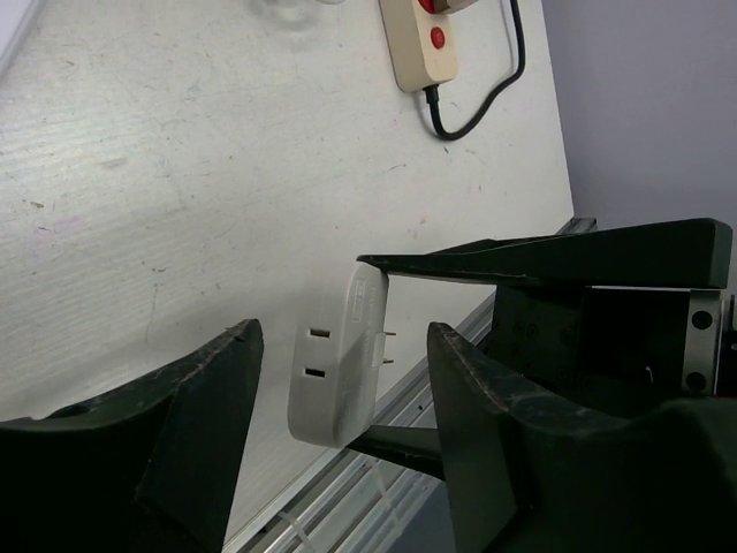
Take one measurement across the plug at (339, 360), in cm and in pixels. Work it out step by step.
Actual size: about 6.2 cm
Edge pixels: (328, 446), (353, 261)
Apparent size = sqrt((353 - 328)^2 + (446 - 261)^2) = 187 px
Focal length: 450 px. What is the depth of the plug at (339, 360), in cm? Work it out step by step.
Distance = focal length * actual size / apparent size = 450 * 6.2 / 187 = 14.9 cm
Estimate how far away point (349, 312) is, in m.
0.15
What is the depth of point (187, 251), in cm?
23.5
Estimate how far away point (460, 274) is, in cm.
17.1
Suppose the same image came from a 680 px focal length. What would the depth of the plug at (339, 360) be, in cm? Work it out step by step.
Distance = focal length * actual size / apparent size = 680 * 6.2 / 187 = 22.5 cm
